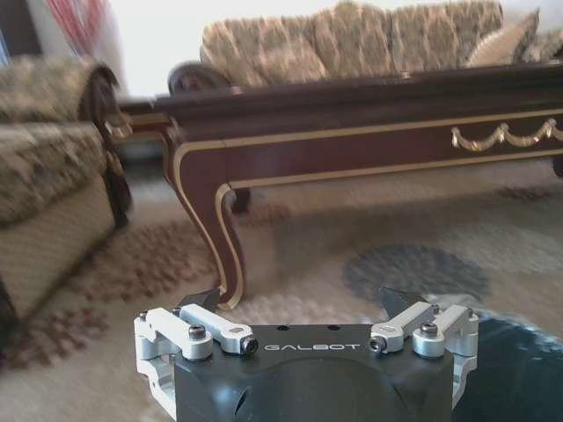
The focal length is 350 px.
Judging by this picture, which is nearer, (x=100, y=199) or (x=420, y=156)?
(x=420, y=156)

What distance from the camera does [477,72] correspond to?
679 millimetres

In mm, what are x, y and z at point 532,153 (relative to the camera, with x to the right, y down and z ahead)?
(572, -144, 788)

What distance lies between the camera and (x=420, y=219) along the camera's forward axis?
1278 millimetres

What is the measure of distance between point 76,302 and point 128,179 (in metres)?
1.505

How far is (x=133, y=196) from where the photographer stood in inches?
75.24

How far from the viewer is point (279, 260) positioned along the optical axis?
107.5cm

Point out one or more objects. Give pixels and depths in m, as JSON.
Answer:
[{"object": "table", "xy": [352, 132], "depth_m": 0.731}]

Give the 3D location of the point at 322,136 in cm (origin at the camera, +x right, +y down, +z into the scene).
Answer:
(8.2, -16.7, 72.8)

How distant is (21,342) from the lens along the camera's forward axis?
0.796 metres

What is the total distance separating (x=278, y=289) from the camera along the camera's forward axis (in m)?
0.920

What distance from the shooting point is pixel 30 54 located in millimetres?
2220

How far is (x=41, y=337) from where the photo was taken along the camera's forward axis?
811 mm

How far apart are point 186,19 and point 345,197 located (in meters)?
1.826

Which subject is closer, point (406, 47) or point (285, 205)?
point (285, 205)

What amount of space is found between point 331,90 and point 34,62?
1.158 metres

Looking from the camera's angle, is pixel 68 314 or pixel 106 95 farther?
pixel 106 95

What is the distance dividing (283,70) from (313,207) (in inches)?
39.51
